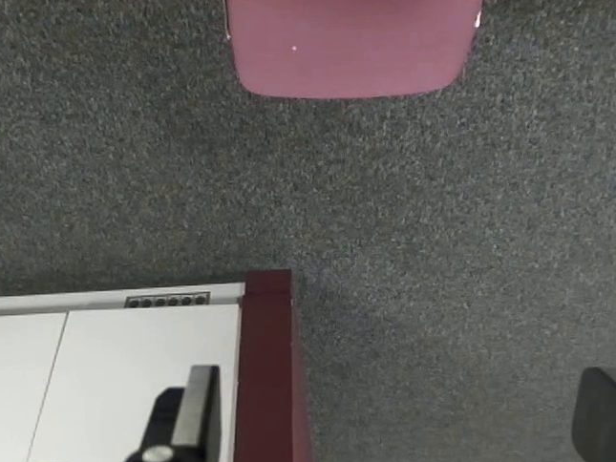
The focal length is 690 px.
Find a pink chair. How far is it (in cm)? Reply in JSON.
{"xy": [351, 36], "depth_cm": 117.4}
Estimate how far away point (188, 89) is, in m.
1.81
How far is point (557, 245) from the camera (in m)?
2.24
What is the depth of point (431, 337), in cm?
262.7
